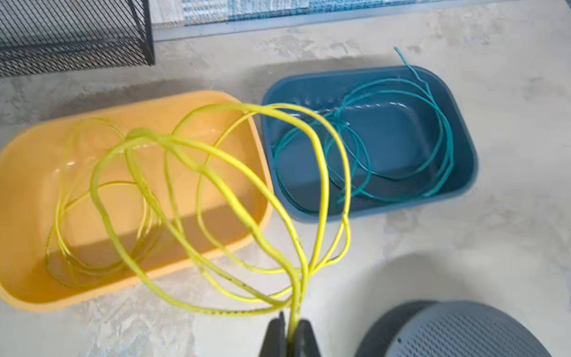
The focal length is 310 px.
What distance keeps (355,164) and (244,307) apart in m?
0.21

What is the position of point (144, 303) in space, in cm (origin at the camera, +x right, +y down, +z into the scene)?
(-14.3, 11.8, 33.2)

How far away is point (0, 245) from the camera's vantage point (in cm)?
27.7

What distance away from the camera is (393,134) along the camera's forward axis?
427 mm

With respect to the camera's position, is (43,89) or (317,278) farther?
(43,89)

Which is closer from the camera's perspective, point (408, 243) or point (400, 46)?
point (408, 243)

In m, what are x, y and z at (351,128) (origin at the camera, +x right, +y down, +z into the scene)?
(0.090, -0.065, 0.420)

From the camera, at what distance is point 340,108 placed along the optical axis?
1.304ft

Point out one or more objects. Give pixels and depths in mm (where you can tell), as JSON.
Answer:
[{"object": "teal tub", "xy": [396, 145], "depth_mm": 423}, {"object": "yellow cable", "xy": [145, 136]}, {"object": "yellow tub", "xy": [14, 256], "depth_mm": 291}]

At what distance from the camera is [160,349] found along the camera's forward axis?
321mm

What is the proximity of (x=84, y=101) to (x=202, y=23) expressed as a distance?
0.20 m

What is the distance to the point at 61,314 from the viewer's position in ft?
1.05

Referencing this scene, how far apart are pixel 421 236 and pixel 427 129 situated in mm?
139

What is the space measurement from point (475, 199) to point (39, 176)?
20.51 inches

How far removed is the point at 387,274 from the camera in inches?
14.61

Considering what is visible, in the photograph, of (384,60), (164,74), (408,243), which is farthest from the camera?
(384,60)

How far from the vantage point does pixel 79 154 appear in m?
0.35

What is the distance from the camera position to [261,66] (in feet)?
1.45
